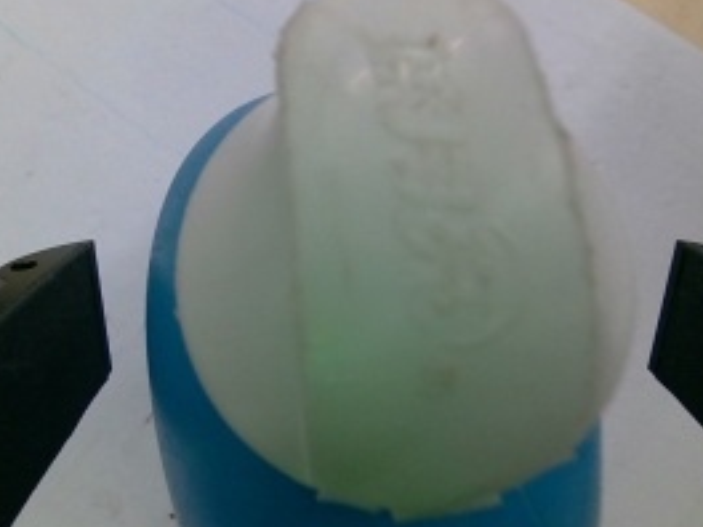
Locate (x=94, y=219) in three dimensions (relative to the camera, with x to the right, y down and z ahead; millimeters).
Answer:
(-106, -18, 231)

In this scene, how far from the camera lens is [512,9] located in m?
0.275

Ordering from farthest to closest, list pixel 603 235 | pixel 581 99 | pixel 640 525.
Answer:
pixel 581 99
pixel 603 235
pixel 640 525

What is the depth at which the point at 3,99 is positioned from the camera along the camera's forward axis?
0.242 m

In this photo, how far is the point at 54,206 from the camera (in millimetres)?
231

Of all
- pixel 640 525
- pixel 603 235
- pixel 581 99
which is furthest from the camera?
pixel 581 99

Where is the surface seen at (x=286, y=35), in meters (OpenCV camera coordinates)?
(-0.029, -0.101, 0.250)

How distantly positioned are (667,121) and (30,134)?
0.282m

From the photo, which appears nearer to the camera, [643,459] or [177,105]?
[643,459]

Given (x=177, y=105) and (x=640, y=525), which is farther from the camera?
(x=177, y=105)

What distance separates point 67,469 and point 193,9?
0.668 feet

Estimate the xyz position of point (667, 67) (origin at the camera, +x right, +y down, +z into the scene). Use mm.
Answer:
(148, -92, 273)

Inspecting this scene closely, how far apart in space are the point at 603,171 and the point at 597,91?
0.040 meters

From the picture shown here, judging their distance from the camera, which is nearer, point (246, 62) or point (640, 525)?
point (640, 525)

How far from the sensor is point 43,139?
23.9 cm

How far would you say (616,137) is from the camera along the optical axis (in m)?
0.261

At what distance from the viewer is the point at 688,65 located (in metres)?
0.274

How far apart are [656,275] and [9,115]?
0.928ft

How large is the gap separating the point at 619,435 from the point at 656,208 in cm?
9.8

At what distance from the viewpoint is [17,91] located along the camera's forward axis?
0.799 ft

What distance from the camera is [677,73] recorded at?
0.272 m

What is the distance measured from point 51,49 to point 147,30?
0.142ft

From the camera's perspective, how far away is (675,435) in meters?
0.227
